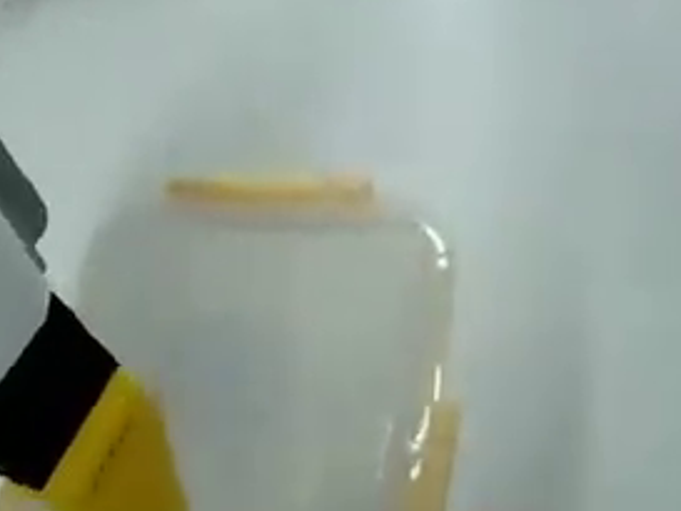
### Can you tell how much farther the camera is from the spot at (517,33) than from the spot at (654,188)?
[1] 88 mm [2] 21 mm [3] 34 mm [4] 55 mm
4

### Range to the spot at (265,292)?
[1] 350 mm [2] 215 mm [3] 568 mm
2

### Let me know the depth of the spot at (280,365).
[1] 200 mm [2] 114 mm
1

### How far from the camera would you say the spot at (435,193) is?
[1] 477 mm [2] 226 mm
2

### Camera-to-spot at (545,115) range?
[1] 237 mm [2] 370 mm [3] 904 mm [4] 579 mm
1

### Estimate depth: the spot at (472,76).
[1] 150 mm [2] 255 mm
2

